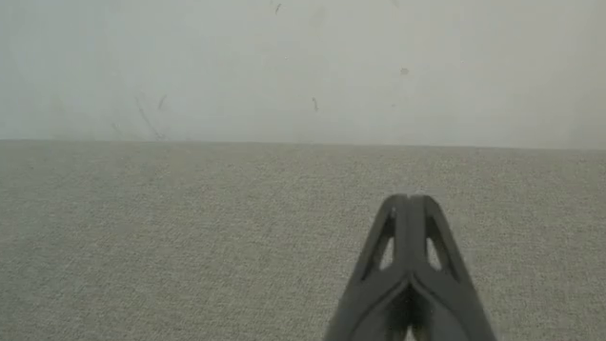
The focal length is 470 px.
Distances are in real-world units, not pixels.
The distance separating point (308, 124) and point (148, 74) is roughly 23.4 cm.
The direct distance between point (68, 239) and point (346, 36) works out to 36.3 cm.
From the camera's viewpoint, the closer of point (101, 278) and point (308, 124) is point (101, 278).
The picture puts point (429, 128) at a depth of 61.5 cm.
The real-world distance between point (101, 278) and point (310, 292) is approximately 14.5 cm.
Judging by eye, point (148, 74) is 71.5 cm from the camera.
